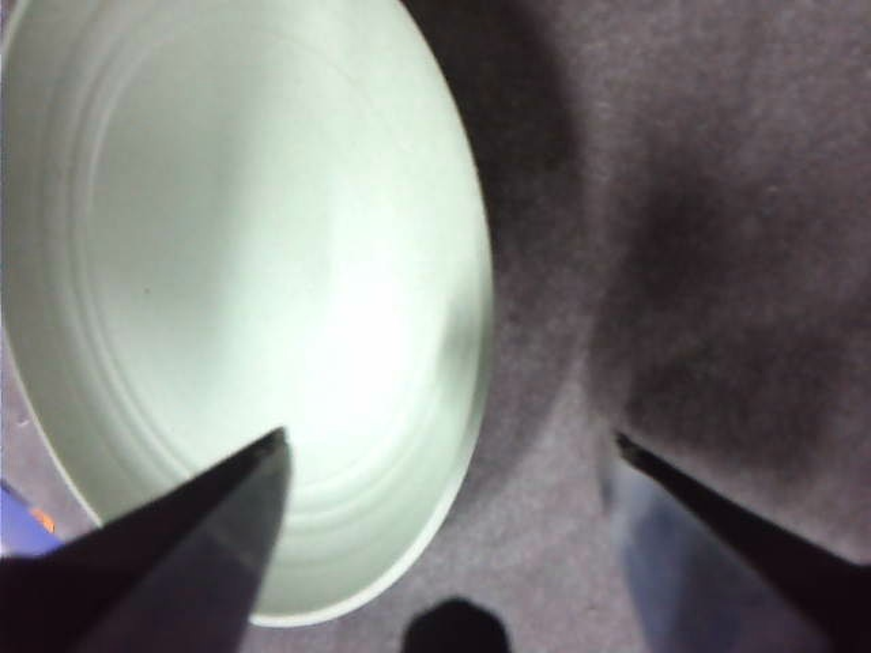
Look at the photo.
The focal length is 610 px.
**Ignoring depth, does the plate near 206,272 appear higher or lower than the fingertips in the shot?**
higher

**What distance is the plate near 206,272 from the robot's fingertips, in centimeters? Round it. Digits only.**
11

